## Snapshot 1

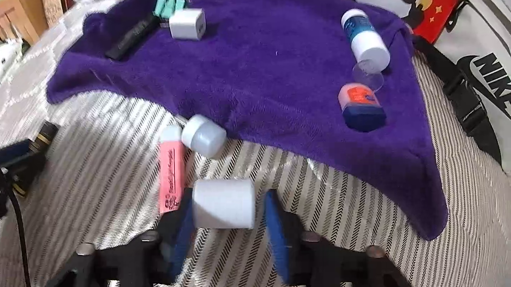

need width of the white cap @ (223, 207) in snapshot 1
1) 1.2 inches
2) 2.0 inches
1
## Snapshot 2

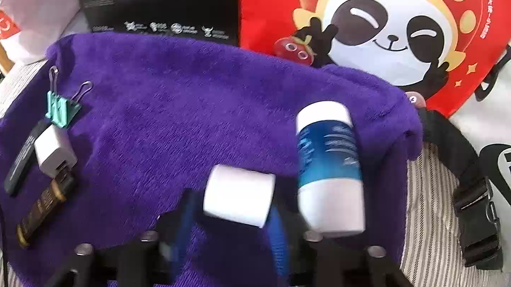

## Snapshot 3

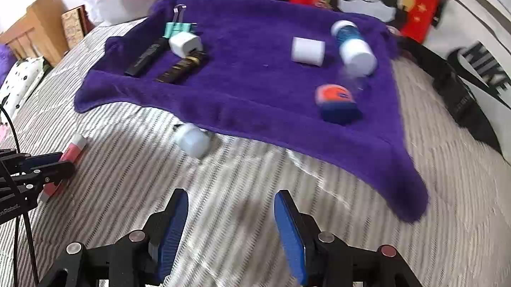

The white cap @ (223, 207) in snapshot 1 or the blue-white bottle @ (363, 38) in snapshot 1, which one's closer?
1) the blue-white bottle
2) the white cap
2
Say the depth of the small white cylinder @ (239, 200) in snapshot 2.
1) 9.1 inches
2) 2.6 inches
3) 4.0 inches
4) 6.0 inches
3
